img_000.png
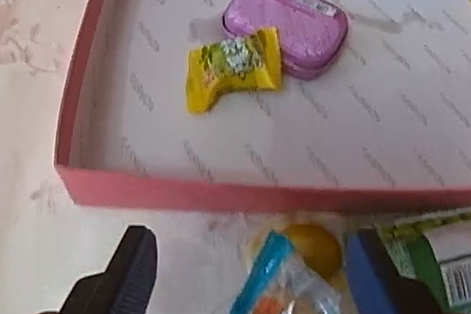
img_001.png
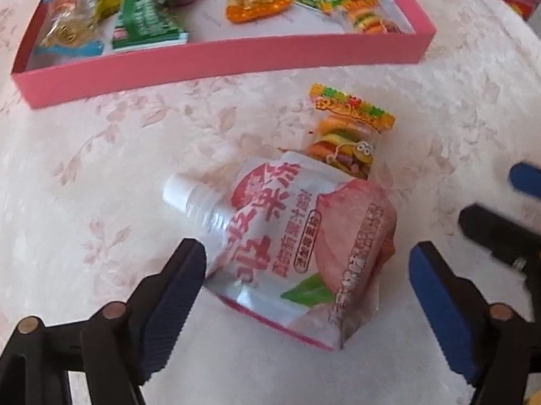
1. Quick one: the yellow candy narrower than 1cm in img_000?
No
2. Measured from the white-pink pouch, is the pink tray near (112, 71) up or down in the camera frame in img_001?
Up
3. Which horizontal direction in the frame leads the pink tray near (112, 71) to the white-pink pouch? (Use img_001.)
Right
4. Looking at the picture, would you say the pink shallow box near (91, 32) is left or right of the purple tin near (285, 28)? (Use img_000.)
Left
